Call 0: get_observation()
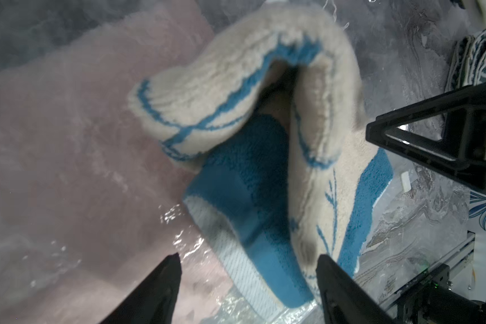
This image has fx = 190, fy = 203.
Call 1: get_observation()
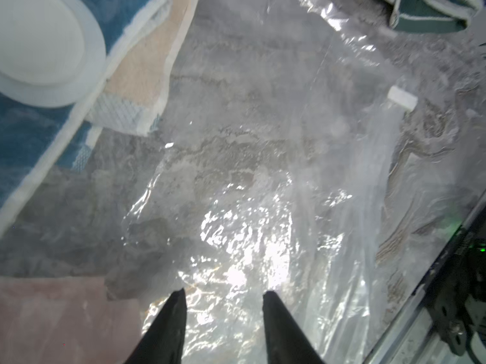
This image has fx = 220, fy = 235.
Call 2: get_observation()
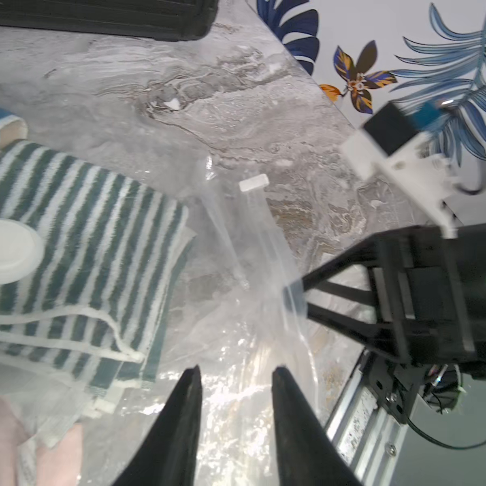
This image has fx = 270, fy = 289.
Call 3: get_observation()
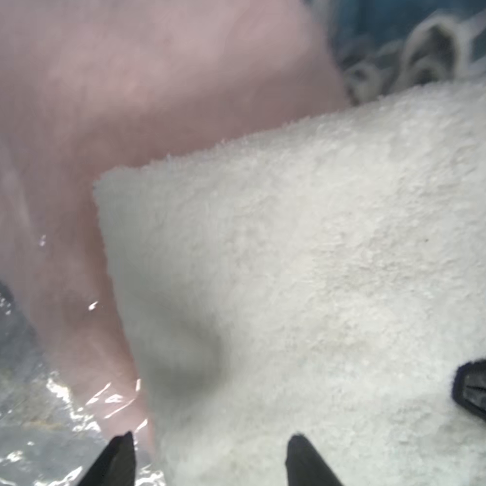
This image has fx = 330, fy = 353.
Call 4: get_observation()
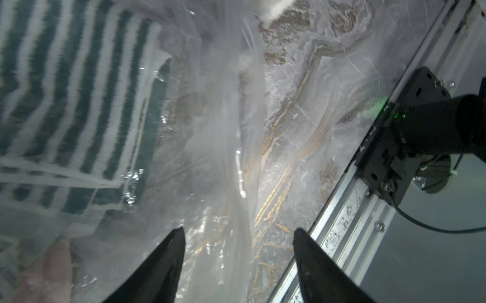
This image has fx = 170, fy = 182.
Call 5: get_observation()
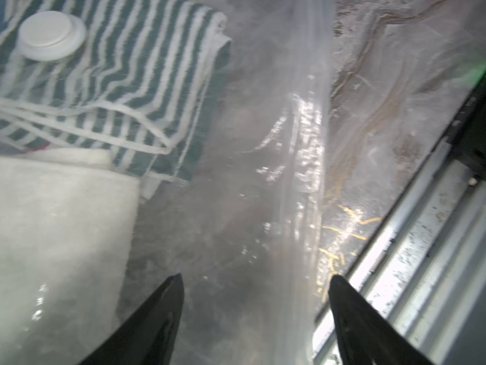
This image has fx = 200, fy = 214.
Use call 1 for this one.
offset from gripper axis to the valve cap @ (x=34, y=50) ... left: 8.9 centimeters, up: 9.5 centimeters
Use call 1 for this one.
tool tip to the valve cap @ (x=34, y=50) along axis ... 5.4 centimeters
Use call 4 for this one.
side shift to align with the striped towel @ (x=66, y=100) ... left: 15.6 centimeters
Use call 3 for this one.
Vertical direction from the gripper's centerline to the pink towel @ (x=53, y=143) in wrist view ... up
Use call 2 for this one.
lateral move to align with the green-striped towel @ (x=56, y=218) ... left: 15.2 centimeters
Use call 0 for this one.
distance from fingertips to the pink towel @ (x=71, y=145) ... 12.5 centimeters
